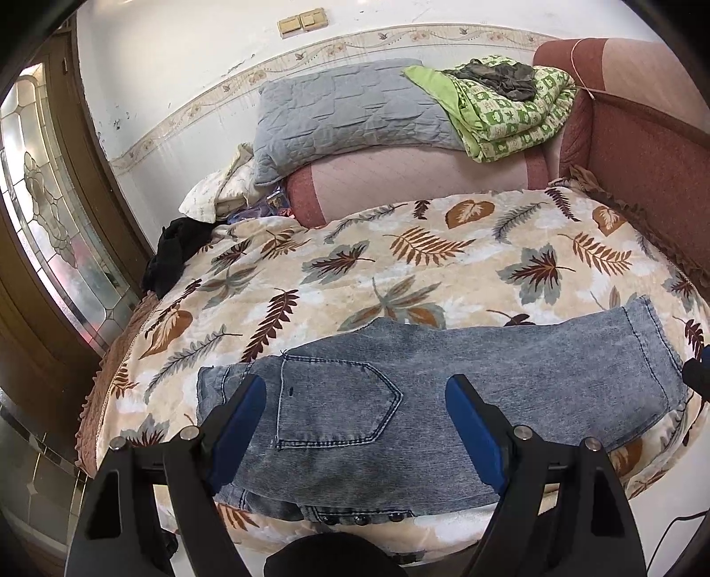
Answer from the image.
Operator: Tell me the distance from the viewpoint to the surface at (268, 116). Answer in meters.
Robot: 0.648
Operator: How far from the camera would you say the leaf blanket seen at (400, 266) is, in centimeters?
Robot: 48.3
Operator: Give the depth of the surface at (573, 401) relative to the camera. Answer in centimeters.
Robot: 20.0
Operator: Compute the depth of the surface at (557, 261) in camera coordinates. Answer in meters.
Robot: 0.385
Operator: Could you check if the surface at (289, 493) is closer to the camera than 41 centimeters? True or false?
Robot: True.
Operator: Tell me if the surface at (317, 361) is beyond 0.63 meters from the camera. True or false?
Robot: False.
